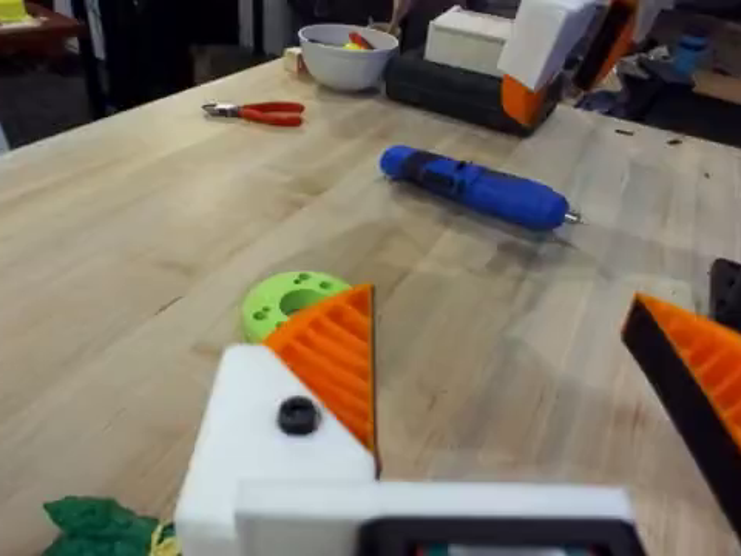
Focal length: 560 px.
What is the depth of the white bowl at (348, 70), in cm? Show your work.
True span ≈ 13.0 cm
Opposite edges: (303, 57), (391, 57)
Span in pixels = 391 − 303 = 88 px
Distance from the camera = focal length × true span ÷ span in pixels = 560 × 13.0 ÷ 88 = 82.7 cm
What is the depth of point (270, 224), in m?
0.536
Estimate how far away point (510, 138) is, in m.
0.777
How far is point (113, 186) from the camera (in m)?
0.564
